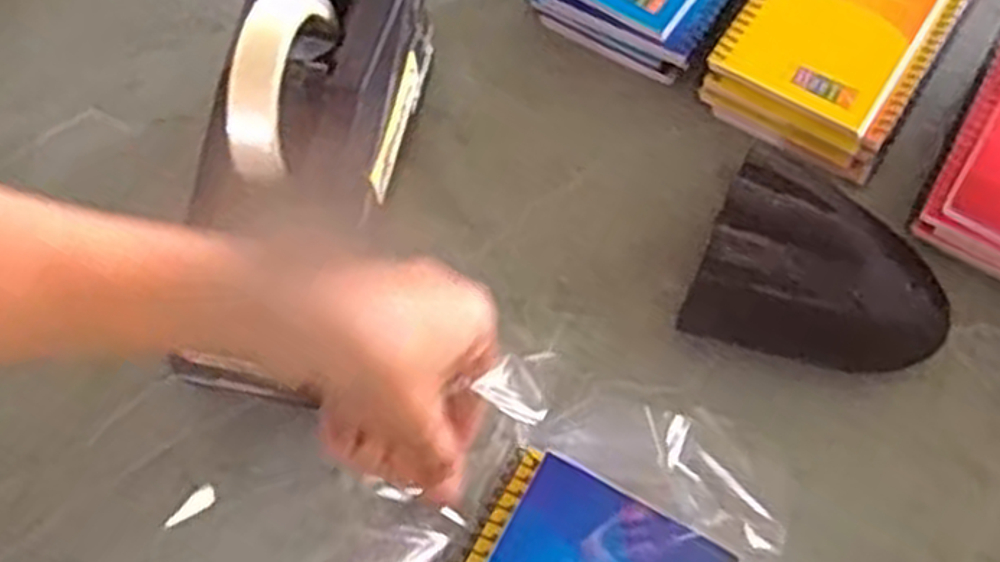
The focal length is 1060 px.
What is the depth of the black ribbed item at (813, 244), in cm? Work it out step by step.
Edges: (710, 233), (950, 327)
Physical size ≈ 11.6 cm
Apparent size = √((950 - 710)² + (327 - 233)²) = 258 px
Distance from the camera = focal length · physical size / apparent size = 1060 · 11.6 / 258 = 47.7 cm
